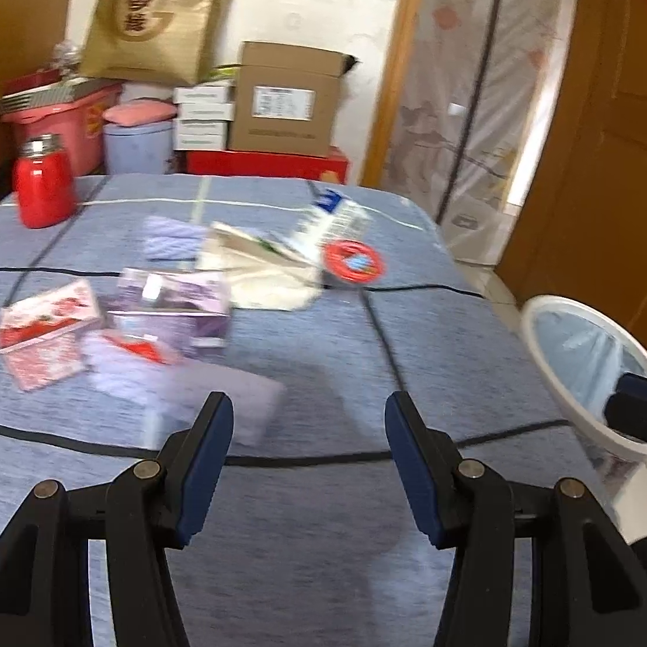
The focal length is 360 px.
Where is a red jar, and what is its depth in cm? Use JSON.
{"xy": [44, 183], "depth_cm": 30.8}
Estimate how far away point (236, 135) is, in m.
0.757
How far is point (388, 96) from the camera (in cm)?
87.1
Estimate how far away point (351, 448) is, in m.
0.189
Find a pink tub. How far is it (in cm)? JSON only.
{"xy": [54, 125], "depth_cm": 55.3}
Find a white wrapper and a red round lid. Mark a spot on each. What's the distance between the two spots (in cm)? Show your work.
White wrapper: pixel (268, 271), depth ≈ 27.8 cm
Red round lid: pixel (351, 260), depth ≈ 27.3 cm
Offset in the image plane ≈ 6.5 cm
Depth offset = 27.8 - 27.3 = 0.5 cm
Total distance = sqrt(offset in the image plane^2 + depth offset^2) = sqrt(6.5^2 + 0.5^2) = 6.5 cm
